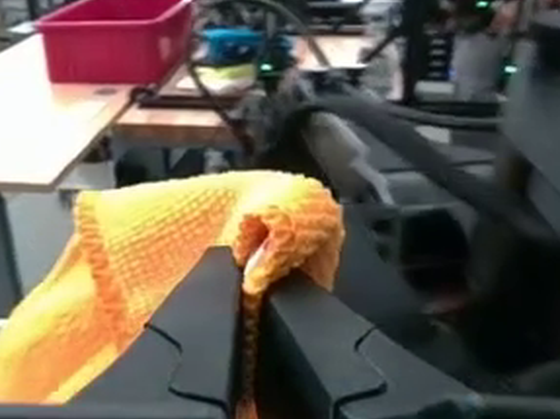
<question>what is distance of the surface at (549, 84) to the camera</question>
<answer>~18.0 cm</answer>
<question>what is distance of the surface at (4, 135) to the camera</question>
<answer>~165.2 cm</answer>
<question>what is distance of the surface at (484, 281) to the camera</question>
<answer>~19.0 cm</answer>
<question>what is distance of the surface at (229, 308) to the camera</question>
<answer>~8.0 cm</answer>
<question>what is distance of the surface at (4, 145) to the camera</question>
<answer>~159.2 cm</answer>
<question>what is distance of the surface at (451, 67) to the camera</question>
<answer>~177.9 cm</answer>
